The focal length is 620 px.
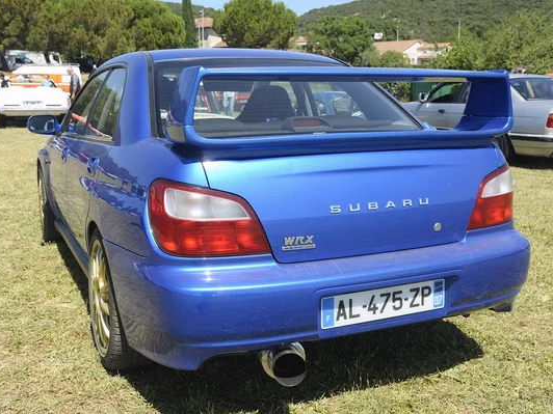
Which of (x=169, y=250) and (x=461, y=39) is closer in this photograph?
(x=169, y=250)

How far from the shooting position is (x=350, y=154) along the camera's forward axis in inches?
91.3

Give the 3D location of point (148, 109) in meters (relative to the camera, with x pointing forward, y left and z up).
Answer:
(2.67, 0.56, 0.42)

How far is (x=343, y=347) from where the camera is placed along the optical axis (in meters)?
3.04

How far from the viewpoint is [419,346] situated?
3.08 meters

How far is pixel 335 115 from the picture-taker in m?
2.91

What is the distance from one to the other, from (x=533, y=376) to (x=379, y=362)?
2.21ft

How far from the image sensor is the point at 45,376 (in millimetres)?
2783

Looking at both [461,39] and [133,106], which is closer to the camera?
[133,106]

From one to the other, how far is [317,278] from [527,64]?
26.5 meters

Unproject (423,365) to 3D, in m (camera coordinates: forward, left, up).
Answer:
(2.87, -0.68, -0.73)

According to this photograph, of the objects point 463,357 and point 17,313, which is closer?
point 463,357

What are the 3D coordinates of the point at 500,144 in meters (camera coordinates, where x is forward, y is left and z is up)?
(9.17, -3.30, 0.92)

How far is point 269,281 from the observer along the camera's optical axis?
2.13 m

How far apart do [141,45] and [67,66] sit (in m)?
49.3

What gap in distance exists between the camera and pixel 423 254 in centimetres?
239

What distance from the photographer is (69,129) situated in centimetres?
394

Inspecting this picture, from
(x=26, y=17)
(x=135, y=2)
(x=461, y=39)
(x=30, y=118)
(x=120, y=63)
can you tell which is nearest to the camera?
(x=120, y=63)

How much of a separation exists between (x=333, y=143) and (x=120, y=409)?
137 centimetres

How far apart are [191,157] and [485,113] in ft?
4.69

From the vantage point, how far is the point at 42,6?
59065mm

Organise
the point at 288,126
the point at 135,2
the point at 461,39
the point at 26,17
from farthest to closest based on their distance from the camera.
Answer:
the point at 135,2 → the point at 26,17 → the point at 461,39 → the point at 288,126

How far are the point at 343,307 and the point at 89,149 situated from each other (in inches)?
62.9
